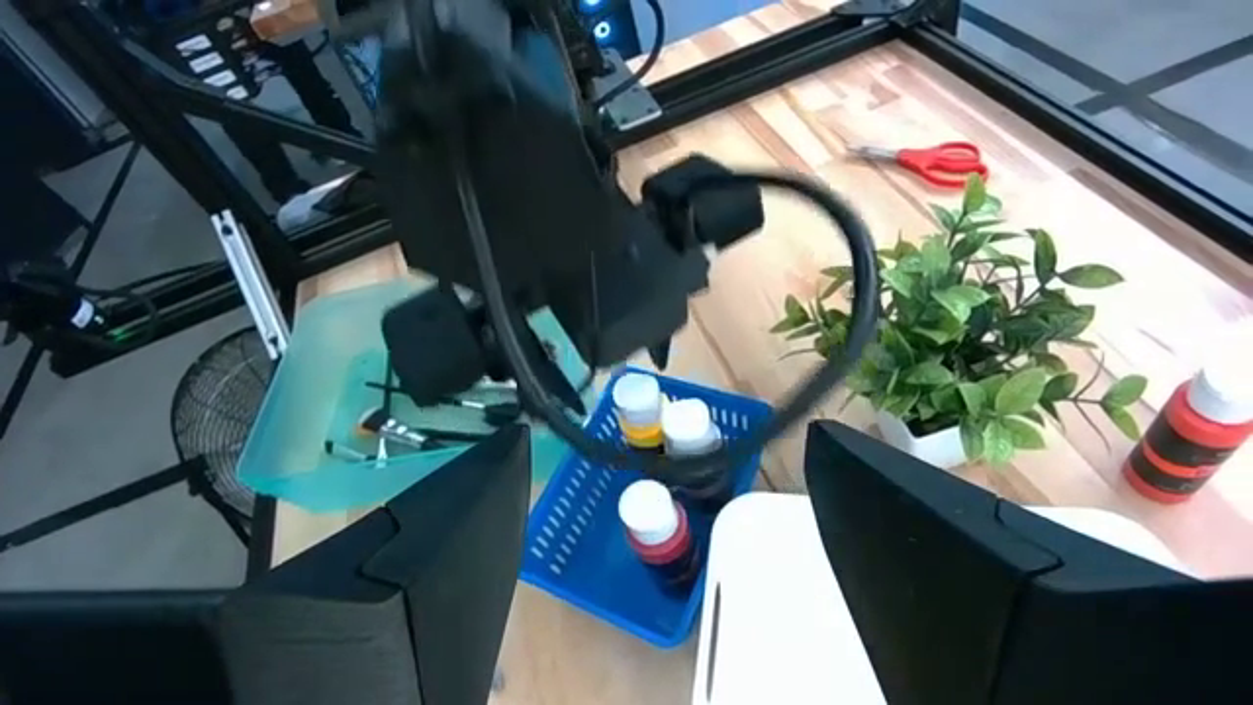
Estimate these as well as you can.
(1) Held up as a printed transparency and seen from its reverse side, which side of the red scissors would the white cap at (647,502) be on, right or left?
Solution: Right
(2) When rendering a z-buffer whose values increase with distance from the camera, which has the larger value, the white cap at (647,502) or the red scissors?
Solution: The red scissors
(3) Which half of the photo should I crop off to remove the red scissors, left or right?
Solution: Right
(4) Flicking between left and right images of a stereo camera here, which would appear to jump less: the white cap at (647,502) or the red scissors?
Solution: The red scissors
